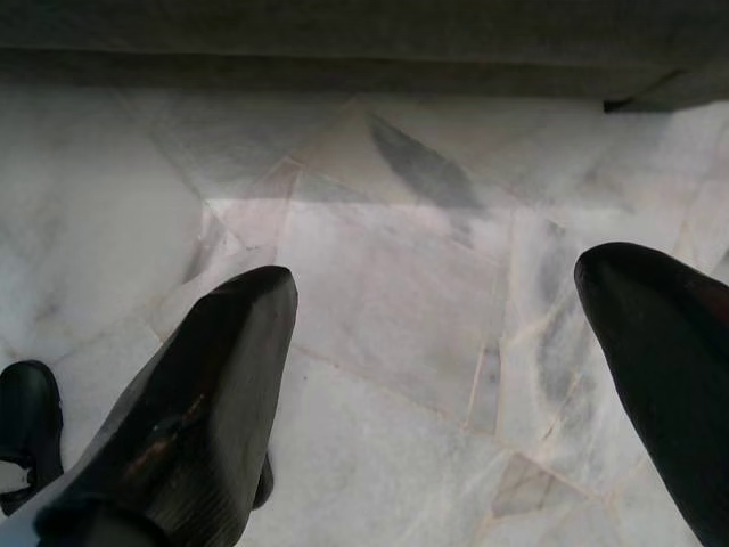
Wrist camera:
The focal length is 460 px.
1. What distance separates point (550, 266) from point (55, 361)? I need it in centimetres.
70.0cm.
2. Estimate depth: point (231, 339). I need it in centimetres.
6.7cm.
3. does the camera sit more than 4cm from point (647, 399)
Yep.
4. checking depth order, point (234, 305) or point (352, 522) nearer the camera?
Point (234, 305).
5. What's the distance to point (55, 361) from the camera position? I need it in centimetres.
60.3cm.
